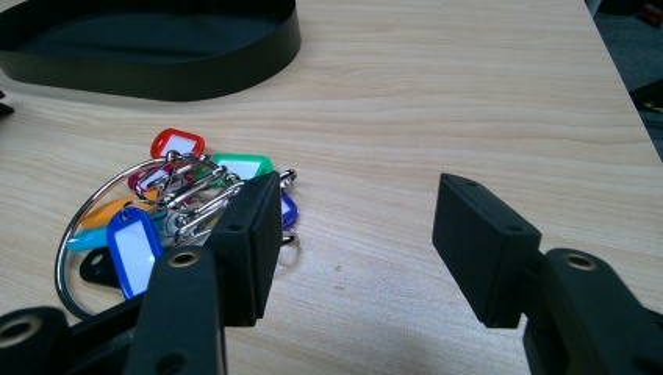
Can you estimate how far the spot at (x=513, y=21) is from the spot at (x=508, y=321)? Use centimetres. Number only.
30
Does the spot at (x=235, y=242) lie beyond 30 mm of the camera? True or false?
true
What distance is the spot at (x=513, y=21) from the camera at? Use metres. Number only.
0.29
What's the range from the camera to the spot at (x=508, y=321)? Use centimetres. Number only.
8
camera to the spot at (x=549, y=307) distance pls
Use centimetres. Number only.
6
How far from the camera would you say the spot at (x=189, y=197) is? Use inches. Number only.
6
